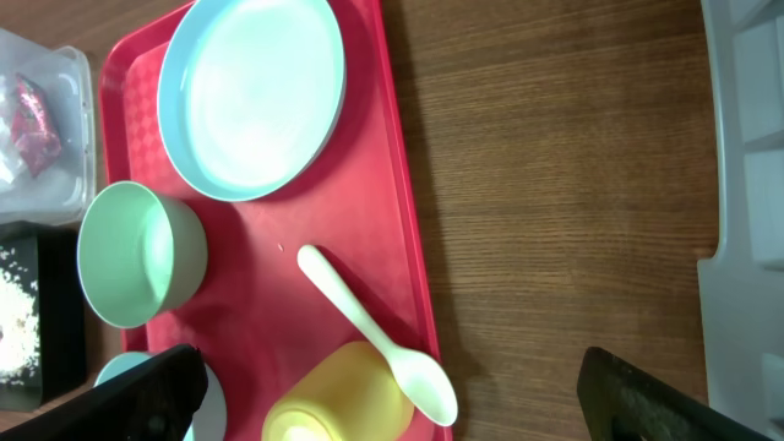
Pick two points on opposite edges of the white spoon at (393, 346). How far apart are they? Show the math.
Physical span ≈ 15.6 cm
Opposite edges: (305, 246), (456, 418)
Apparent span = √((456 - 305)² + (418 - 246)²) = 229 px
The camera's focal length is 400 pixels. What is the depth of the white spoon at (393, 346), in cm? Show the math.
Depth = focal length × physical span / apparent span = 400 × 15.6 / 229 = 27.2 cm
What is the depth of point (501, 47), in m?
0.260
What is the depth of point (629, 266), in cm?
22.9
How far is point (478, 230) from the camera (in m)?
0.262
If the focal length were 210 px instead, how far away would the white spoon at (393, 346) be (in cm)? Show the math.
Depth = focal length × physical span / apparent span = 210 × 15.6 / 229 = 14.3 cm
